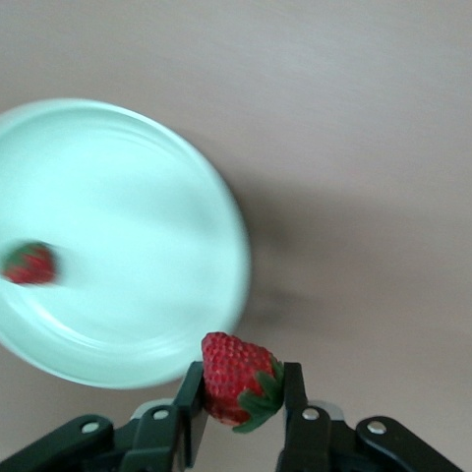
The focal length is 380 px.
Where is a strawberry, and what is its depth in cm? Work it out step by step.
Position in the image: (242, 371)
Endpoints: (242, 341), (242, 432)
Size in pixels = 432 - 341 = 91 px
True size ≈ 3.1 cm
Depth = focal length × true size / size in pixels = 380 × 3.1 / 91 = 12.9 cm
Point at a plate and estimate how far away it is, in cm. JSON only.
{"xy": [87, 177], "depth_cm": 25.8}
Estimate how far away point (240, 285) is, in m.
0.251
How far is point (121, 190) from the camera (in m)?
0.260
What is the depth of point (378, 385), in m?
0.295
